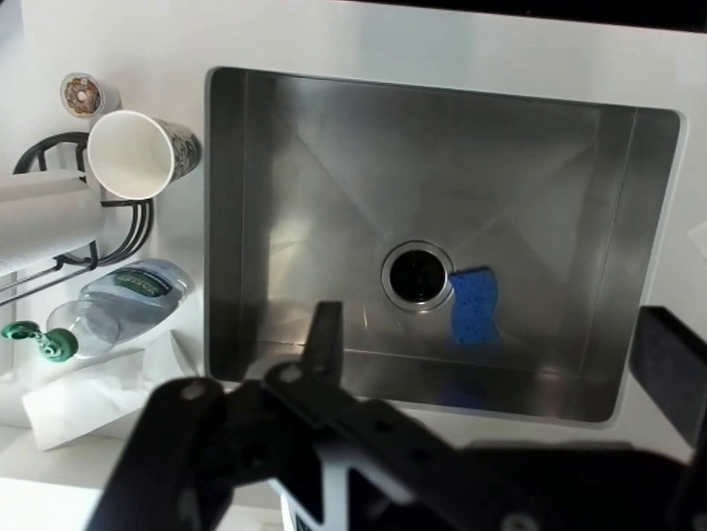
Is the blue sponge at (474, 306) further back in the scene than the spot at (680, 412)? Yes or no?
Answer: Yes.
